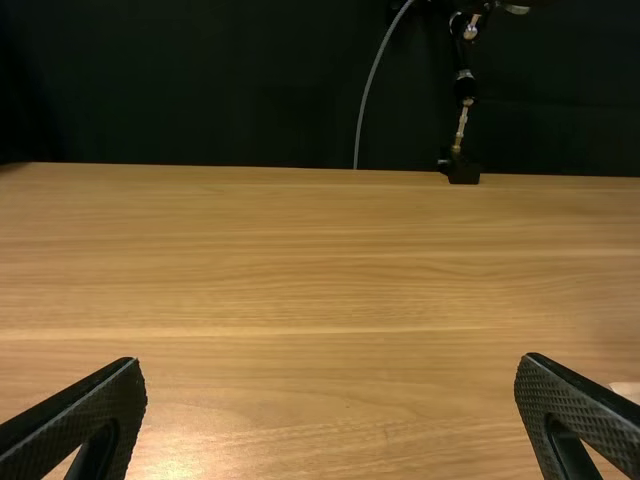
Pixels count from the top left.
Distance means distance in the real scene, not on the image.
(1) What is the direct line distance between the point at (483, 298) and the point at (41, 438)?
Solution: roughly 14.0 in
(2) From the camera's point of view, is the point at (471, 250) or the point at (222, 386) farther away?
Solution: the point at (471, 250)
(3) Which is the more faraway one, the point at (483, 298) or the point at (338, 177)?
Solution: the point at (338, 177)
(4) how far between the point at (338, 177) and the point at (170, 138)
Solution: roughly 12.5 in
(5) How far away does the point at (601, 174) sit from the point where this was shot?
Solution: roughly 30.6 in
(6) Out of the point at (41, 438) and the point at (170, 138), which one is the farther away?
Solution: the point at (170, 138)
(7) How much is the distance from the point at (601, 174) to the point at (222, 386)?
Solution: roughly 33.2 in
